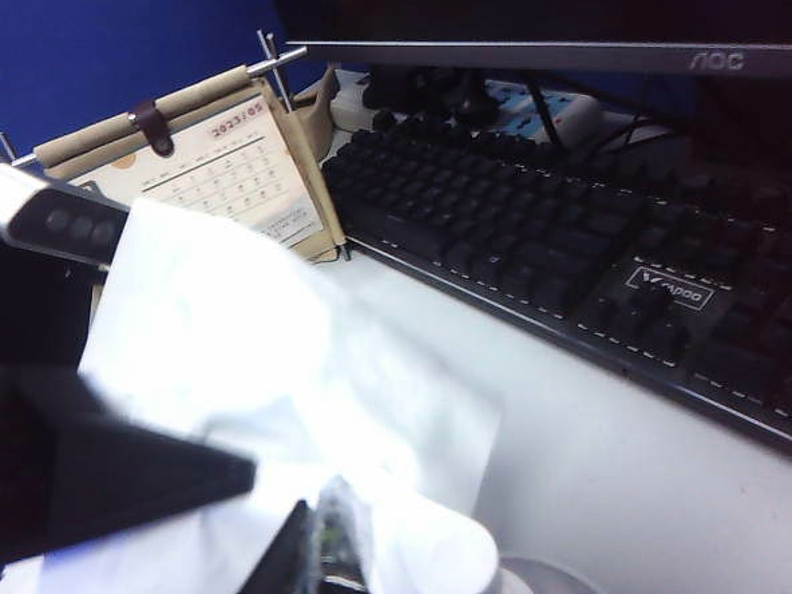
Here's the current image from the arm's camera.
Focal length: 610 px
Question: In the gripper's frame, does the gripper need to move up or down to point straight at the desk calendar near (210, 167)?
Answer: down

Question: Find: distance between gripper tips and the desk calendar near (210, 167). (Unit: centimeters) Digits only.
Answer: 38.5

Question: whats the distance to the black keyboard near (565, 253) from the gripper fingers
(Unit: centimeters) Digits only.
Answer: 29.7

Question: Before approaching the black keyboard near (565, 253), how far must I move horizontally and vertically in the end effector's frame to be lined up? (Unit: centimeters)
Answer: 11.8 to the right, 9.8 down

